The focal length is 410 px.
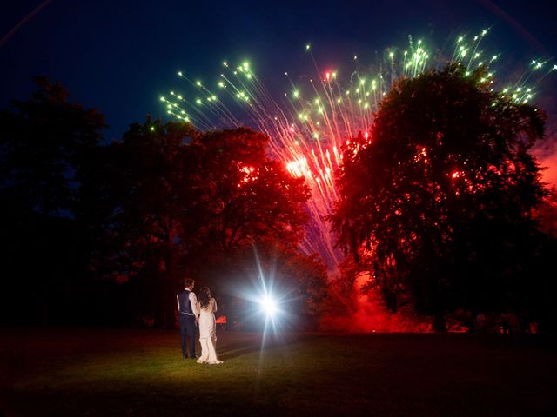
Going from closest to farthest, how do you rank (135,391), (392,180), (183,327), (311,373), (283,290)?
(135,391), (311,373), (183,327), (392,180), (283,290)

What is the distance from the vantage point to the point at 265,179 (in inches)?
1219

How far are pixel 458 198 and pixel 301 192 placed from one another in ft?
45.2

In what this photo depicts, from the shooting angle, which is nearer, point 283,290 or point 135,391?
point 135,391

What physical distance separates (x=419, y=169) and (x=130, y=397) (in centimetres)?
1803

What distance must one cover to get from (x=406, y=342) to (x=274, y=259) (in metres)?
12.6

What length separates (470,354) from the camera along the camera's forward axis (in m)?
11.8

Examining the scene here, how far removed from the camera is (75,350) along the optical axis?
13867 mm

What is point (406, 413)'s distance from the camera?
6129 millimetres

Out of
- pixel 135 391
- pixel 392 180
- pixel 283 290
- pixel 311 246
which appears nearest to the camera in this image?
pixel 135 391

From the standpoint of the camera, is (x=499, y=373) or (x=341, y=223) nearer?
(x=499, y=373)

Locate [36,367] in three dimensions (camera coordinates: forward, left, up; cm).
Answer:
(1075, 631, -414)

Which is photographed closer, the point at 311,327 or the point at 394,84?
the point at 394,84

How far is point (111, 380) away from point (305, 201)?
24.8m

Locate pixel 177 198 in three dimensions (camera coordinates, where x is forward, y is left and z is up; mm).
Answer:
(29375, 7153, 712)

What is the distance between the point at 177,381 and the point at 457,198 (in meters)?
16.3

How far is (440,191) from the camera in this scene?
21.1 meters

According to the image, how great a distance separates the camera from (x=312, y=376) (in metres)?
8.93

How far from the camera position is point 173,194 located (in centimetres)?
2956

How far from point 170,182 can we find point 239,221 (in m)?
5.93

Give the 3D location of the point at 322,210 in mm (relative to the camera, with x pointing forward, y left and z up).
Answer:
(38938, -4146, -205)

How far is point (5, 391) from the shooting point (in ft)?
26.5

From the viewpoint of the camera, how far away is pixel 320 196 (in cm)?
3769
